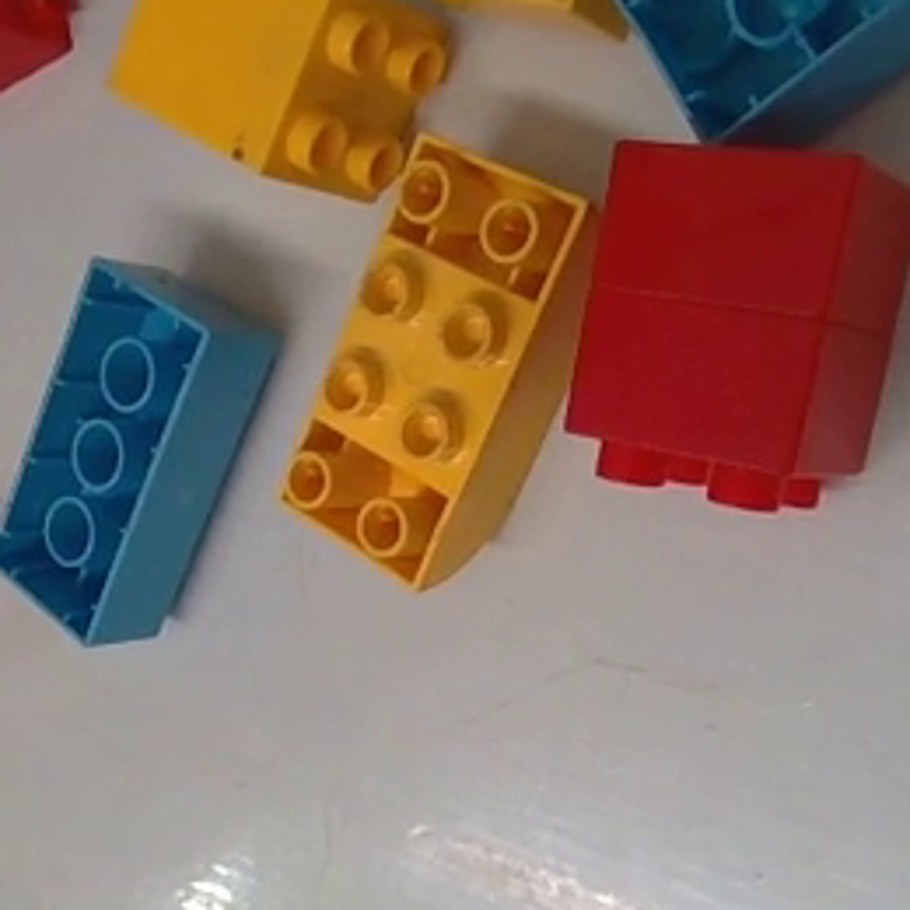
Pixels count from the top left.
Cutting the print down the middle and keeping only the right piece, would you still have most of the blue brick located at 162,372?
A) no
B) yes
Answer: A) no
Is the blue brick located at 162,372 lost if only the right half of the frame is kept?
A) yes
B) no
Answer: A) yes
